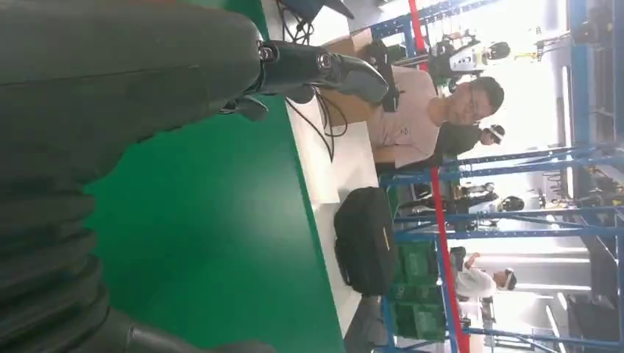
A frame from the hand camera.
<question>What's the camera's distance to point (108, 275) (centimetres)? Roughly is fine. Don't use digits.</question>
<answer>Thirty-one centimetres.</answer>
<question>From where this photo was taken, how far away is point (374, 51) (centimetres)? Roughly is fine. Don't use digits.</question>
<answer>Eighty-three centimetres.</answer>
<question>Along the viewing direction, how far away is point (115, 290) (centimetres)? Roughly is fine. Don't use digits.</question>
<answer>Thirty-one centimetres.</answer>
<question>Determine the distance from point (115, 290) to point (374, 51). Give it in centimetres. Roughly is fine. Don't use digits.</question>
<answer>Seventy-seven centimetres.</answer>
